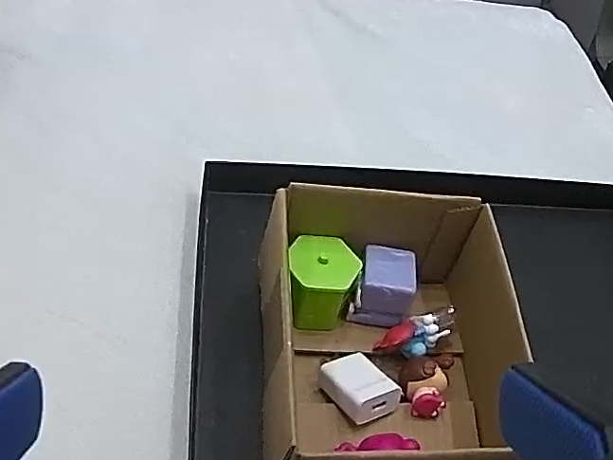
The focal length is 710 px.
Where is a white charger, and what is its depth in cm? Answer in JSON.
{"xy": [359, 386], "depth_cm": 42.0}
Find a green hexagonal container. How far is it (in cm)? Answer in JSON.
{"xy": [324, 280], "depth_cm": 45.0}
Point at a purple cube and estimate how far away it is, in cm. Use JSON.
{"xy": [390, 280], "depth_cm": 45.9}
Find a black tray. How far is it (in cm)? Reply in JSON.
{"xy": [594, 289], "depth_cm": 53.4}
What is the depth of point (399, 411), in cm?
43.3
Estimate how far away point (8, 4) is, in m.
0.755
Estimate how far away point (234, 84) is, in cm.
68.6
